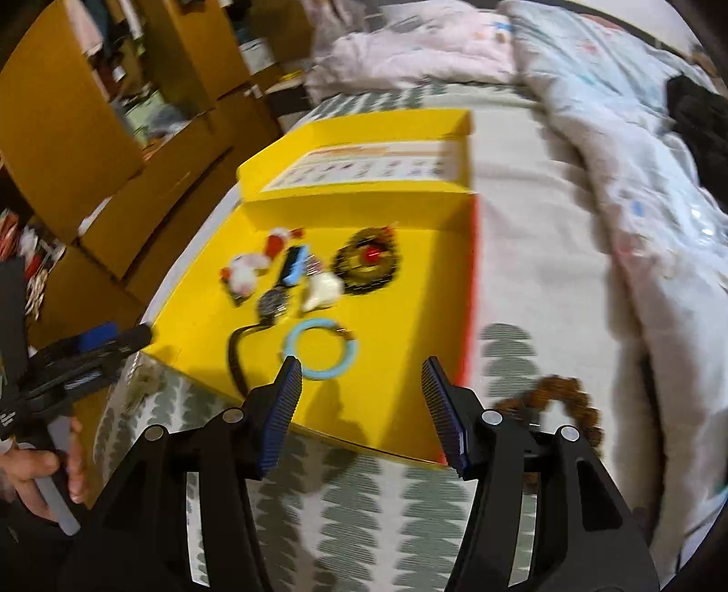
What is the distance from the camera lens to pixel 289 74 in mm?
1278

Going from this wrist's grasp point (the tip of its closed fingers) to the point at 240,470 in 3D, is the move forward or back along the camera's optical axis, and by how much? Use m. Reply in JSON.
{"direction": "back", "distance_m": 0.071}

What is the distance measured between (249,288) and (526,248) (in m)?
0.315

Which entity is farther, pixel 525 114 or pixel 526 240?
pixel 525 114

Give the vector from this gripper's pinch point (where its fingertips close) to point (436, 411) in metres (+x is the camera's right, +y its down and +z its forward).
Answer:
(0.027, 0.006, -0.036)

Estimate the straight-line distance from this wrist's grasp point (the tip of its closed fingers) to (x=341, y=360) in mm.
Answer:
112

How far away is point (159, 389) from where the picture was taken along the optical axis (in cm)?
27.8

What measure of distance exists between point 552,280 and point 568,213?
0.117m

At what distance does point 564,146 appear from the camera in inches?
14.16

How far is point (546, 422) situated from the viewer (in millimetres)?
167

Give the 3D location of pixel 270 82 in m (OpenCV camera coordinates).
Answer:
(-0.551, -1.311, 1.332)

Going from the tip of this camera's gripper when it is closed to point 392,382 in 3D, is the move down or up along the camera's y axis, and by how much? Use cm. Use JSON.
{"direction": "down", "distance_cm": 3.5}

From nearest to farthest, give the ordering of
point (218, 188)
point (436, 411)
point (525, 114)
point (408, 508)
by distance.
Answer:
1. point (436, 411)
2. point (408, 508)
3. point (525, 114)
4. point (218, 188)

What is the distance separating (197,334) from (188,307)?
37 millimetres

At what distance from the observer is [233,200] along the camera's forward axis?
49.4 centimetres

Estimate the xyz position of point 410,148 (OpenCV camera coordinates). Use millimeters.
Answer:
(79, -224, 394)

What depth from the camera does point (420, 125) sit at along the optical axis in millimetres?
443

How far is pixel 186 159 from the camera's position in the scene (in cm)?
85.1

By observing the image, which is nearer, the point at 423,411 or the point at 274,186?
the point at 423,411

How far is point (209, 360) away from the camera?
278 mm

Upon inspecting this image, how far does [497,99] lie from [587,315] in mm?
575

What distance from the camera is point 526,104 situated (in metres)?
0.466

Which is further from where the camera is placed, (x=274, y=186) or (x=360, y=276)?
(x=274, y=186)

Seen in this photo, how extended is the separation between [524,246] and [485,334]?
0.124 metres

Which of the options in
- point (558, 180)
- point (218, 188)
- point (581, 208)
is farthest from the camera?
point (218, 188)

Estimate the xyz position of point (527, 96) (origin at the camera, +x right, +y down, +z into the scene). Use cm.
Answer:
(43.8, -51.3, 50.5)

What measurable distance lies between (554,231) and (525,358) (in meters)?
0.170
